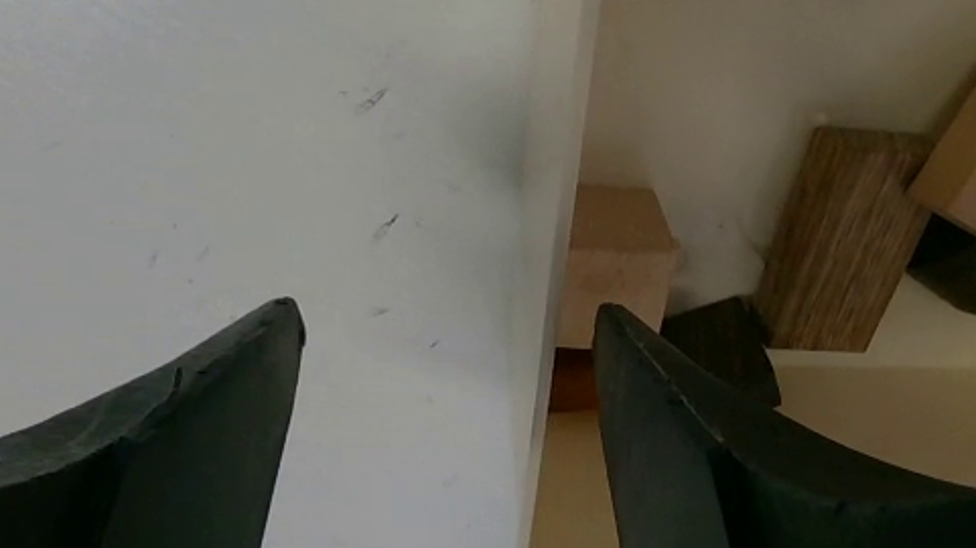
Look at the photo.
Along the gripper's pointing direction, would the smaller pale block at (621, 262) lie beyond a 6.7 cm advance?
No
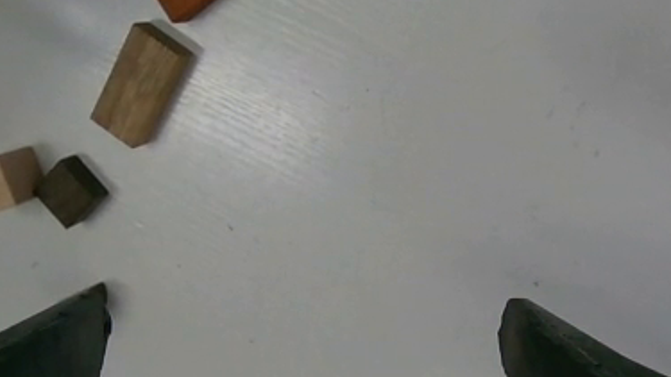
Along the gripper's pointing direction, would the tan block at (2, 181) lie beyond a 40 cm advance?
No
